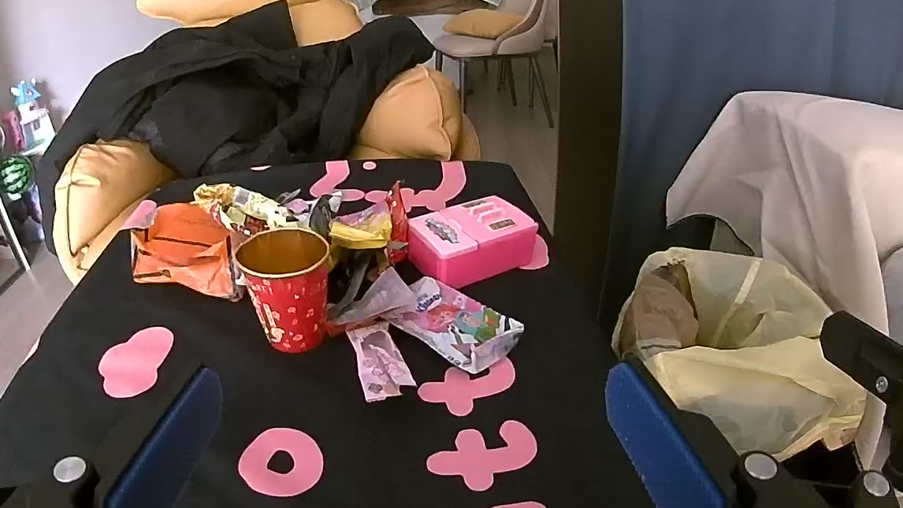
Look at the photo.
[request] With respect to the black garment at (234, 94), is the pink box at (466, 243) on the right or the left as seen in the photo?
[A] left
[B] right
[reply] B
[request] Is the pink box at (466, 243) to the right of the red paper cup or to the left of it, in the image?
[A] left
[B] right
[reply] B
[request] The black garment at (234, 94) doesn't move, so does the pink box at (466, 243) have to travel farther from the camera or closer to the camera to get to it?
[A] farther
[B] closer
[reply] A
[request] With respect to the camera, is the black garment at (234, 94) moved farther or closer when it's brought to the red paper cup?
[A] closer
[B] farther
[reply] A
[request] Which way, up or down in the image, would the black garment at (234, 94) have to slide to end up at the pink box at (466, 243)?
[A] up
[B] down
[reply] B
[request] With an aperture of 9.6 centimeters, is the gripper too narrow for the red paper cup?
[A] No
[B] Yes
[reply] A
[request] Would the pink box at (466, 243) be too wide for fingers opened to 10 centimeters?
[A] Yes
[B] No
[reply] B
